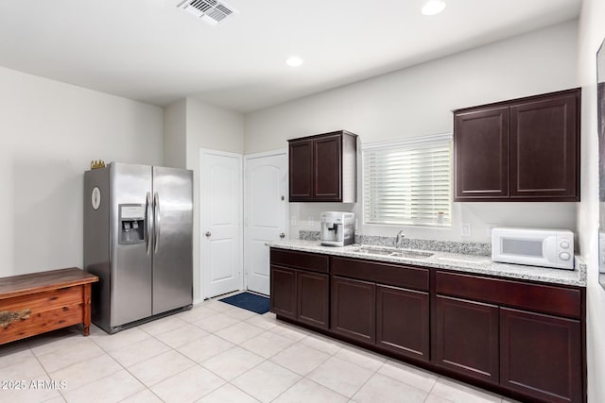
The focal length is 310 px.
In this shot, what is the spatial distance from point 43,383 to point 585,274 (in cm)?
395

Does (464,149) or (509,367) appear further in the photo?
(464,149)

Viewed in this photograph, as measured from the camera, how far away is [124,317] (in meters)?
3.36

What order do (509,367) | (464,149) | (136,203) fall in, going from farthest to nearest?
(136,203), (464,149), (509,367)

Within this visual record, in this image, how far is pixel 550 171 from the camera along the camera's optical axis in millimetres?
2223

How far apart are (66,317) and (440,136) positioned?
4.20 metres

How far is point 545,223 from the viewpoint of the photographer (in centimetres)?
252

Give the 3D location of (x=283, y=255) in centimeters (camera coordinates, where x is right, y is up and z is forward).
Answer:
(-23, -63, 357)

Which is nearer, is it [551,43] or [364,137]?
[551,43]

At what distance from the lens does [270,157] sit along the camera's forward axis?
4.58 meters

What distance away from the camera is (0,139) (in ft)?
10.6

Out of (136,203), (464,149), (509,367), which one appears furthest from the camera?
(136,203)

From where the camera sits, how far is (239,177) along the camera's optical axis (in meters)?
4.87

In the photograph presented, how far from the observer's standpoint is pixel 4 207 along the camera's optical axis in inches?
128

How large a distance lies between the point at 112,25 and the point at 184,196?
6.45 ft

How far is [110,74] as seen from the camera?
3408mm

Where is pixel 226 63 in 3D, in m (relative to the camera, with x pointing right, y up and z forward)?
(-0.80, 1.44, 3.21)

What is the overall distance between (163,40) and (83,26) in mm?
591

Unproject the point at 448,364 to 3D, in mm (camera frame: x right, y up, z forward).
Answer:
(1151, -1289, 2418)

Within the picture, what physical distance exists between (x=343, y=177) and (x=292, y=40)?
4.81 feet

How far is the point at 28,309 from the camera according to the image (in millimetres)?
2893

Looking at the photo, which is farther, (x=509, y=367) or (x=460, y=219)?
(x=460, y=219)

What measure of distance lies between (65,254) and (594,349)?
16.0 feet
